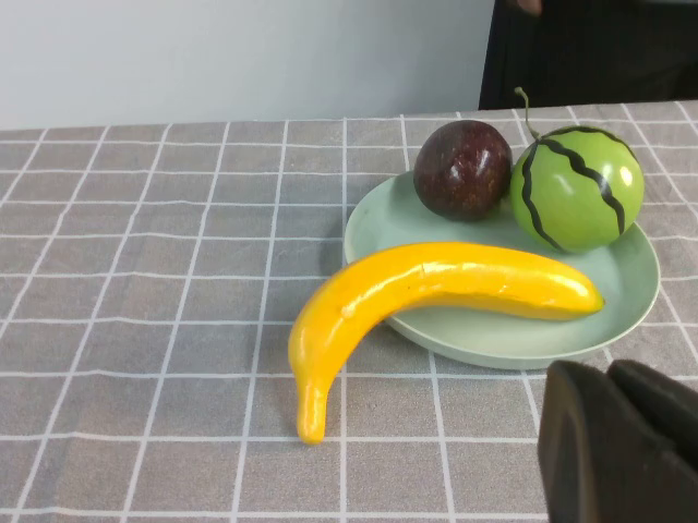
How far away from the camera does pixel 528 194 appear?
1.334ft

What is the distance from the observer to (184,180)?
50.7 cm

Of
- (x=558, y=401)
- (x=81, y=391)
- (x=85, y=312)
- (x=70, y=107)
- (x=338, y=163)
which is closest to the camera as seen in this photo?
(x=558, y=401)

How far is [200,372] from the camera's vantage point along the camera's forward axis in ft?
1.190

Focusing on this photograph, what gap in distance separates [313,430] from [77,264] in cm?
21.0

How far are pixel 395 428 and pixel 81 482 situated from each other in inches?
5.99

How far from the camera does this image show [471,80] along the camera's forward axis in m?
0.927

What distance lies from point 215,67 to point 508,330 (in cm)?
61.4

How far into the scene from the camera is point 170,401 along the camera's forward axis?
0.348 m

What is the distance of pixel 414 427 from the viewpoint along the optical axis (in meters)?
0.335

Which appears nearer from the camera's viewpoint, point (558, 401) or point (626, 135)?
point (558, 401)

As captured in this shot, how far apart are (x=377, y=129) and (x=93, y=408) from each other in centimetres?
33.3

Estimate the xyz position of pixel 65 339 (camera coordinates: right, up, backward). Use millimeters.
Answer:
(-160, -36, -382)

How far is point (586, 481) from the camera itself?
7.1 cm

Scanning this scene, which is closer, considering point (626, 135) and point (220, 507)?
point (220, 507)

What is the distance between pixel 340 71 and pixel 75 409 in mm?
656

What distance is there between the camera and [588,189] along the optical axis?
387 millimetres

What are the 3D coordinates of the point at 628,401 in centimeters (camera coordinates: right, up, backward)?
(4.0, -1.8, -9.4)

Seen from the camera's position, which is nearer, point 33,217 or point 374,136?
point 33,217

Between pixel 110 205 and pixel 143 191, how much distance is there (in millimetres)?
27

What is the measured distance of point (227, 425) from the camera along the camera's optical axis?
33.6 centimetres

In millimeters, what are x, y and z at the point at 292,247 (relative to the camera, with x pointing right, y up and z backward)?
(-35, 19, -444)

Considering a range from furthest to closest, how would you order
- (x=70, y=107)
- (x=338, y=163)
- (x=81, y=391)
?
(x=70, y=107)
(x=338, y=163)
(x=81, y=391)
